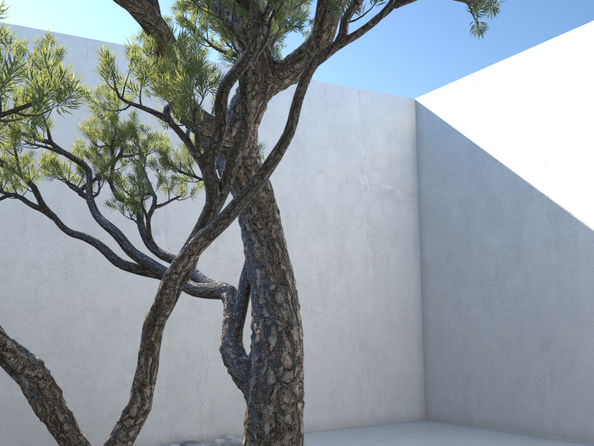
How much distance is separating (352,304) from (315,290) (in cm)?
37

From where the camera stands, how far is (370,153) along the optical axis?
5.90 metres

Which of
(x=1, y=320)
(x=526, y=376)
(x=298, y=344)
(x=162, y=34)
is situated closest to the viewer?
(x=162, y=34)

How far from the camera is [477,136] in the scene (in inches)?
220

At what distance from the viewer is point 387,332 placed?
5.74 meters

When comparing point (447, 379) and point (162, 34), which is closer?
point (162, 34)

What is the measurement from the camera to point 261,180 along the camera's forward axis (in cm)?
133

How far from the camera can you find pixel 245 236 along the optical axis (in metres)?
1.95

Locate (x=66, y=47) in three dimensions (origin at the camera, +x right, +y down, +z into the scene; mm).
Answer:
(-1513, -1150, 4663)

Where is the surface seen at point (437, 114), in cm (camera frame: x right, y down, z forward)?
(117, -89, 598)

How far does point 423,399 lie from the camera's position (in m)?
5.85

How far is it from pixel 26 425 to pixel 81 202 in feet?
4.81

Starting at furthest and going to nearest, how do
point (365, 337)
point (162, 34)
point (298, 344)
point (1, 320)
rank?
1. point (365, 337)
2. point (1, 320)
3. point (298, 344)
4. point (162, 34)

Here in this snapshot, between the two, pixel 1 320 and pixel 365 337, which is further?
pixel 365 337

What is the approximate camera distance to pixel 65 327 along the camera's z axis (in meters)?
4.38

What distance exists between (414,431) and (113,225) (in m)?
3.69

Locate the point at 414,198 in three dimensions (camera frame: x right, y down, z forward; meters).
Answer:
(1.00, -0.21, 6.09)

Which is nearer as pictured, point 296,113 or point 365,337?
point 296,113

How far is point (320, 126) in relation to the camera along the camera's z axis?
5.67 meters

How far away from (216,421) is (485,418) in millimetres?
2060

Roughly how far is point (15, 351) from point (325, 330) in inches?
167

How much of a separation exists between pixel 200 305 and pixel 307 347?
95cm

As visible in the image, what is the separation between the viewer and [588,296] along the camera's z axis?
464cm
